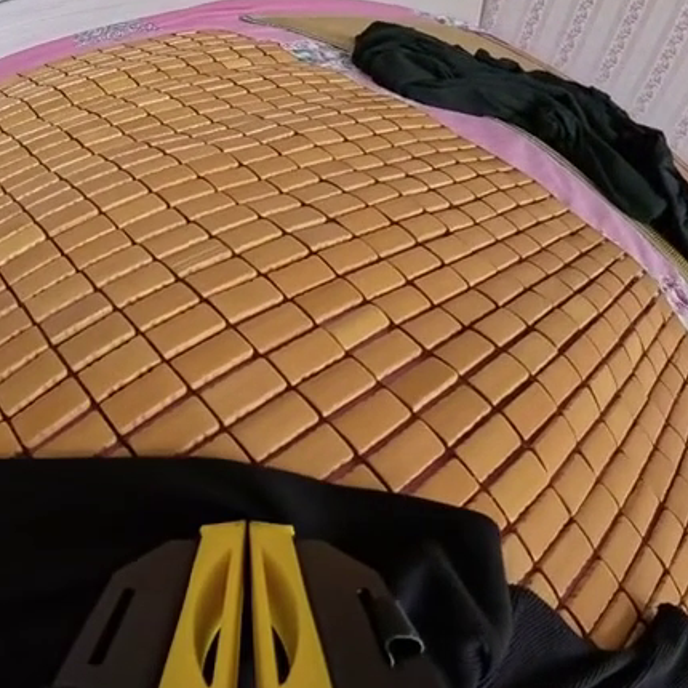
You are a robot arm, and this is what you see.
The distance between the lens and the surface at x=173, y=444 is 20.0 cm.
The real-world distance between the surface at x=616, y=413 and the surface at x=191, y=421 is approximately 29.5 cm.
Between the surface at x=631, y=426 and the surface at x=242, y=418, the one closer to the camera is the surface at x=242, y=418.
From the look of it, the surface at x=325, y=127 is 46.7 cm from the camera.
The straight-line distance between the surface at x=242, y=418 and the surface at x=631, y=426 is 28.3 cm.
